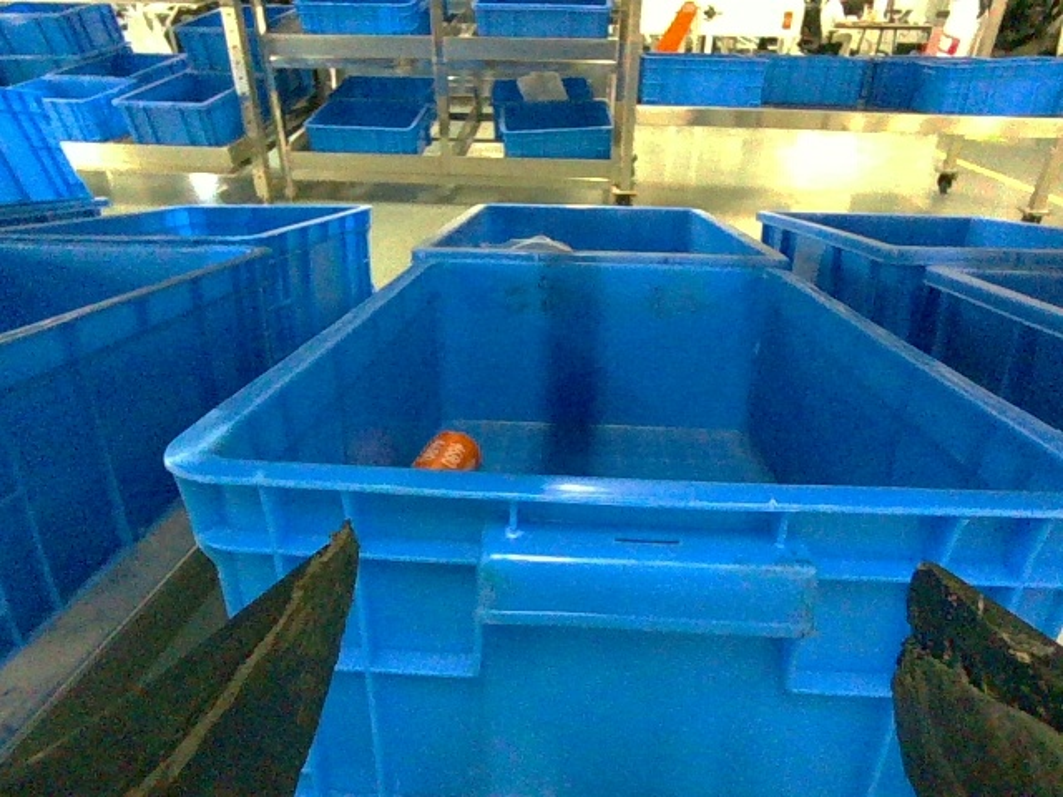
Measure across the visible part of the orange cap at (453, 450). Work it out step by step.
True span ≈ 4.3 cm
Opposite edges: (424, 449), (479, 451)
Apparent span = √((479 − 424)² + (451 − 449)²) = 55 px
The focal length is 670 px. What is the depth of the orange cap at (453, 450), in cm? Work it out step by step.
Distance from the camera = focal length × true span / apparent span = 670 × 4.3 / 55 = 52.4 cm
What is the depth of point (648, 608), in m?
0.205
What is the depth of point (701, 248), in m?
0.929
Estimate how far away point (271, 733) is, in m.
0.078
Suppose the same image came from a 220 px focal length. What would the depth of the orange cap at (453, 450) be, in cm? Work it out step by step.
Distance from the camera = focal length × true span / apparent span = 220 × 4.3 / 55 = 17.2 cm
